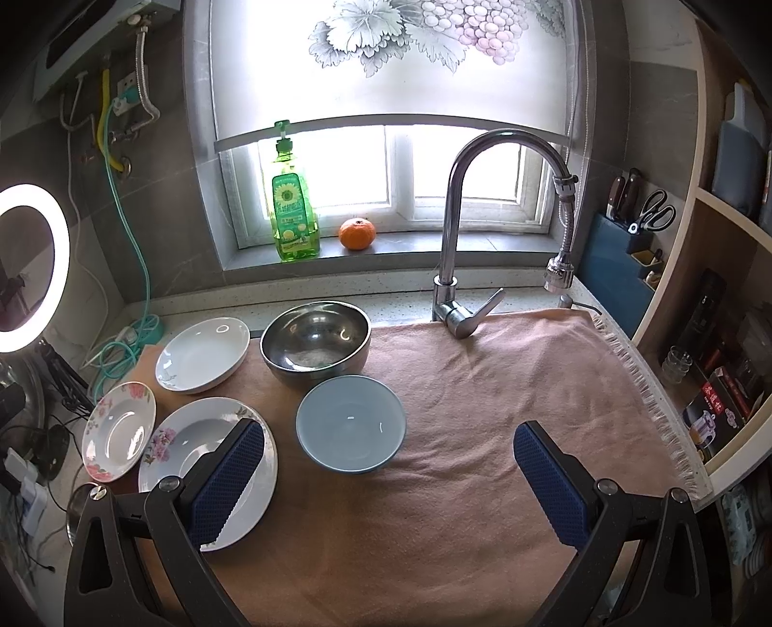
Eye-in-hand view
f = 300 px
<question>The blue bowl near (350,427) stays put; to reach it, must the plain white plate near (210,349) move farther from the camera or closer to it?</question>
<answer>Closer</answer>
<question>Toward which side of the frame must the blue bowl near (350,427) be moved to get to the plain white plate near (210,349)? Say left or right.</question>
<answer>Left</answer>
<question>How do I get the tap near (462,323) to the location of the blue bowl near (350,427)? Answer in camera directions: left/right, up/down, forward/back. Measure in centimeters.</question>
<answer>Left: 15.3 cm / down: 11.8 cm / back: 12.7 cm</answer>
<question>Pretend the robot grabs the orange near (357,231) and brings it to the plain white plate near (210,349). Does the gripper carry it left or right in the frame?</question>
<answer>Left</answer>
<question>Is the orange near (357,231) narrow enough to fit in the gripper, which opens to 6 cm? Return a boolean.</question>
<answer>False</answer>
<question>Which way does the blue bowl near (350,427) have to go in the picture to reach the orange near (357,231)? Up or down?</question>
<answer>Up</answer>
<question>Does sliding the blue bowl near (350,427) across to the orange near (357,231) bring it closer to the camera or take it farther from the camera?</question>
<answer>Farther</answer>
